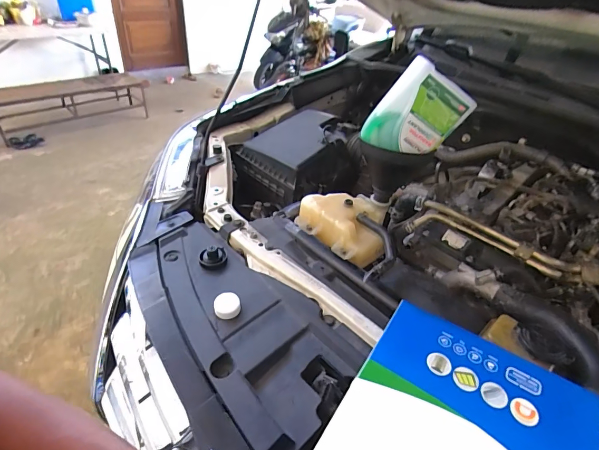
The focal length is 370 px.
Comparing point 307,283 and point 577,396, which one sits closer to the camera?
point 577,396

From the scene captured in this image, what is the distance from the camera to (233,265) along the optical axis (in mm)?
653

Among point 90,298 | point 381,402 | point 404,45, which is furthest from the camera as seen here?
point 90,298

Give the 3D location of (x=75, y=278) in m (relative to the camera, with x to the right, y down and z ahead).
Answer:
(-1.145, 0.271, 1.884)

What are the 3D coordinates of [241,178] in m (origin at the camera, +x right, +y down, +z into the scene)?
(-0.165, -0.131, 1.045)

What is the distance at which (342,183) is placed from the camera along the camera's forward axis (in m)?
0.990

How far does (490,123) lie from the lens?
4.125 ft

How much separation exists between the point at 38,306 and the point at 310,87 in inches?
64.76

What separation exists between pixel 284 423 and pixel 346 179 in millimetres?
654

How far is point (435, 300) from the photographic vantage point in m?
0.640

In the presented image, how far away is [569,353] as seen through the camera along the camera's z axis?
52.9cm

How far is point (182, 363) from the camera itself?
513mm

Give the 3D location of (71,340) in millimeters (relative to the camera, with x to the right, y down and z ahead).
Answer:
(-1004, 509, 1621)

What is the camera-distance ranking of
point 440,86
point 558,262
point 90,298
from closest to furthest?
point 440,86
point 558,262
point 90,298

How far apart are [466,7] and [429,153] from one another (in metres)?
0.782

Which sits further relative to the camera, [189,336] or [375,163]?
[375,163]

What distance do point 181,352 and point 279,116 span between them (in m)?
0.832

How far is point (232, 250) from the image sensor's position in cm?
70.4

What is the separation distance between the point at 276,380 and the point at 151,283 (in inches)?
10.33

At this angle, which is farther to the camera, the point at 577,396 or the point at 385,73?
the point at 385,73

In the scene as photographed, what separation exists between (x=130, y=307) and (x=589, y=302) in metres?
0.904

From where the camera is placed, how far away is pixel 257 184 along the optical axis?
100.7 centimetres

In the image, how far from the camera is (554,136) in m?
1.163
